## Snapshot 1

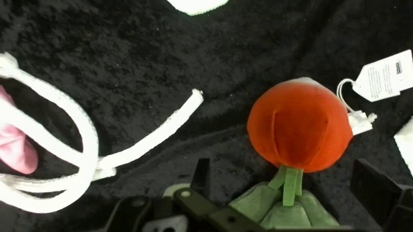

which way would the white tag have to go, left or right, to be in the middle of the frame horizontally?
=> left
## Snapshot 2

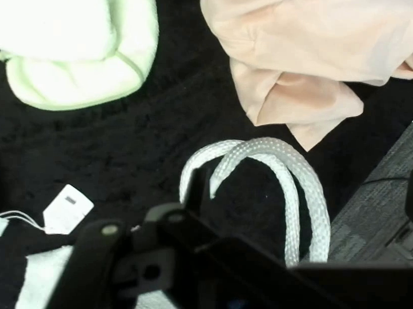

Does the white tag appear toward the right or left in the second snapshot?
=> left
